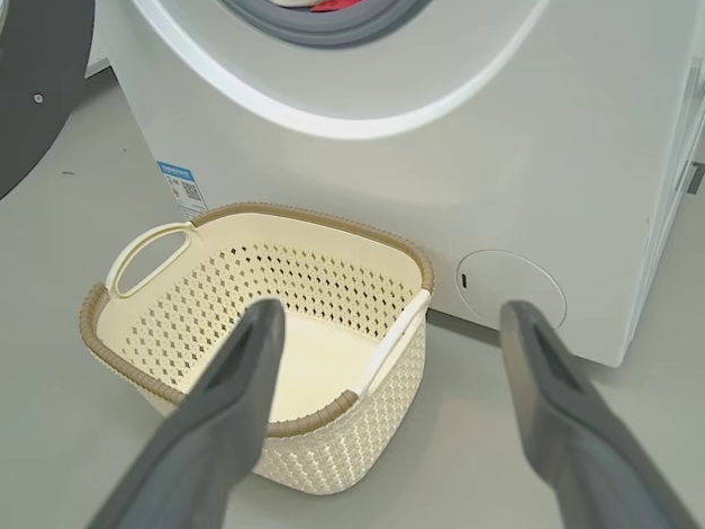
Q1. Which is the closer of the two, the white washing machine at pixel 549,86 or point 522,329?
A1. point 522,329

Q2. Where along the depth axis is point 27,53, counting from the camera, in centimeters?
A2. 44.1

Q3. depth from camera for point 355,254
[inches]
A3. 20.6

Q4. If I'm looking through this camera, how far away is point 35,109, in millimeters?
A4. 464

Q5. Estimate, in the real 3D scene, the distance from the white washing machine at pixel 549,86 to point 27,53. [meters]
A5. 0.395

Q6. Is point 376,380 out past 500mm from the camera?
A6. no

